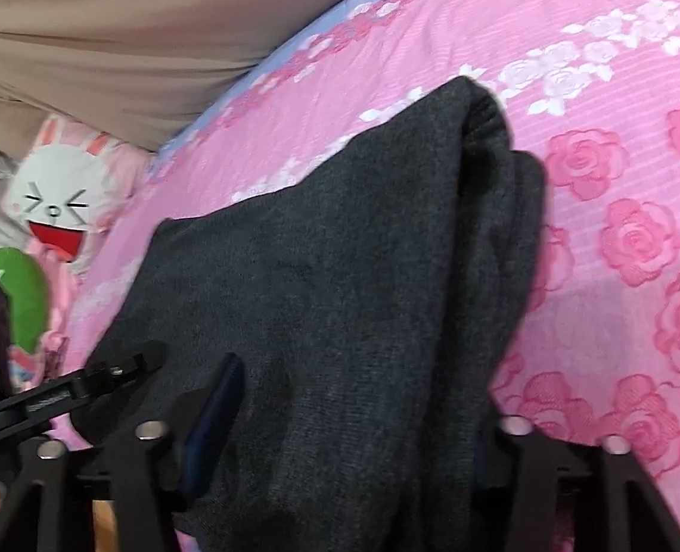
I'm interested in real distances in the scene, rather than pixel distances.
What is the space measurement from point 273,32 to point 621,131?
0.53 meters

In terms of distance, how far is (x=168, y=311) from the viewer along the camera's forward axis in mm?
230

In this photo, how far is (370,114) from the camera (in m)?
0.21

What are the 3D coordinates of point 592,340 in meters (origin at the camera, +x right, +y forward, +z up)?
(0.072, 0.086, -0.019)

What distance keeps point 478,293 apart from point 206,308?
156mm

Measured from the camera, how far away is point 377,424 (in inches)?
3.00

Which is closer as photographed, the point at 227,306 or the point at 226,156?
the point at 227,306

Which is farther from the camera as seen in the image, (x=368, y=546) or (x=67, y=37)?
(x=67, y=37)

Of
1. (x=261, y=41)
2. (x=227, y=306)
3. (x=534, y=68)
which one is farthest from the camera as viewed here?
(x=261, y=41)

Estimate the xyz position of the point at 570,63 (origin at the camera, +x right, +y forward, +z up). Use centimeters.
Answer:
(10.8, 12.5, 9.7)

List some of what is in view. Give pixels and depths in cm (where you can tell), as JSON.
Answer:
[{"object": "rabbit-face pillow", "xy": [55, 196], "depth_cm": 64.9}, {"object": "green cushion", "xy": [19, 291], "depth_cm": 59.3}, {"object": "pants", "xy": [365, 243]}]

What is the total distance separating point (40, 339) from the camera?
0.59 meters

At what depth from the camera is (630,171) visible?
0.09 metres

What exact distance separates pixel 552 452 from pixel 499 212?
0.07 m

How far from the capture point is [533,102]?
0.429 ft

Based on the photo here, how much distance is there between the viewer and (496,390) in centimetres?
10.1

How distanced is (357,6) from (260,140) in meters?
0.24

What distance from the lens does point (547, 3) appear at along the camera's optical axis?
15.2 cm
